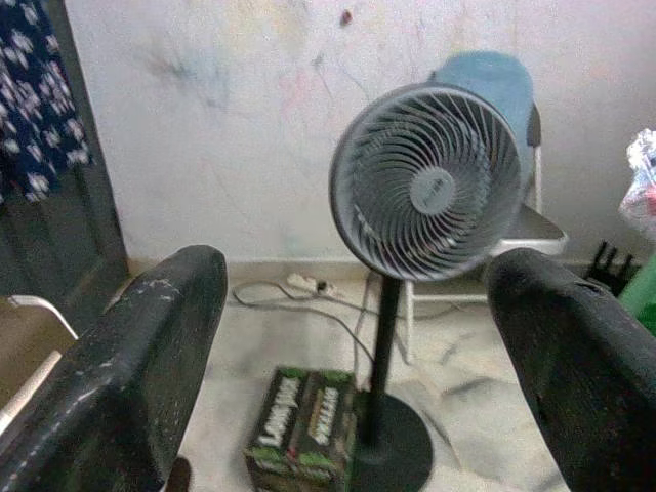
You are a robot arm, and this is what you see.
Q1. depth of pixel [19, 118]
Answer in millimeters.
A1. 725 millimeters.

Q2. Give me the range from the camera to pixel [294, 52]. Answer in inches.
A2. 44.3 inches.

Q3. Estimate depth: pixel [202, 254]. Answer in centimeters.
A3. 8.6 centimeters.

